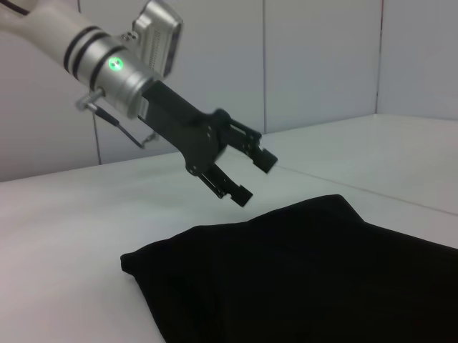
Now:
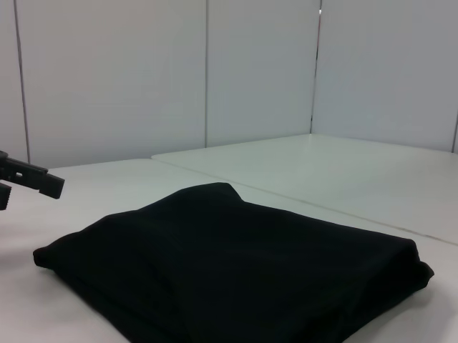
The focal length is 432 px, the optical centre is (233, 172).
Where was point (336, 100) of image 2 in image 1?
[403, 75]
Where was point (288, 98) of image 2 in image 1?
[351, 76]
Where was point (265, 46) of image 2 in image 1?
[324, 24]
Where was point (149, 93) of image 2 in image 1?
[207, 82]
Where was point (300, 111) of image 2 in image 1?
[364, 89]
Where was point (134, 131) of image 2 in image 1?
hidden
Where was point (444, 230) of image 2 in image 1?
out of view
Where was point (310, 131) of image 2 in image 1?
[376, 110]
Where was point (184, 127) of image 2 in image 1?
[243, 114]
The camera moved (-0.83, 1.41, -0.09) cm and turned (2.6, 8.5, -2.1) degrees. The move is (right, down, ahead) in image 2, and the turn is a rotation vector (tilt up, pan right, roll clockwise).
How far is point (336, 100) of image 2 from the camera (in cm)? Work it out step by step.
In image 1: (403, 75)
Lens distortion: small
With the camera's turn undone = (403, 75) rotated by (-2.6, -8.5, 2.1) degrees = (334, 104)
Disparity in y = 104 - 100 = 4 px, too small to triangulate
Depth: about 123.1 cm
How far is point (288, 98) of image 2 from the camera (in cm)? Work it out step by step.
In image 1: (351, 76)
Lens distortion: small
With the camera's turn undone = (351, 76) rotated by (-2.6, -8.5, 2.1) degrees = (287, 102)
Disparity in y = 102 - 98 = 4 px, too small to triangulate
Depth: about 121.2 cm
